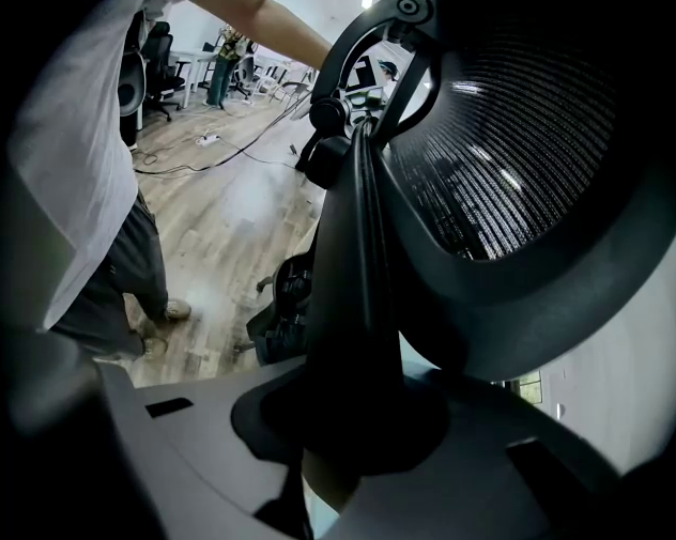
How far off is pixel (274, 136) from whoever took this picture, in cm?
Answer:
~214.4 centimeters
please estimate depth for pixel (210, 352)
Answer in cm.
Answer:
~83.5 centimeters
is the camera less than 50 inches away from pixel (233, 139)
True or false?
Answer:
false
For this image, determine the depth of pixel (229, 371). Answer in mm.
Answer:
~852 millimeters
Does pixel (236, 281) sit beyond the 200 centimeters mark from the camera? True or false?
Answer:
false
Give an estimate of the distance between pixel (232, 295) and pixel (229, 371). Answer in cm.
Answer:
~53.8 centimeters
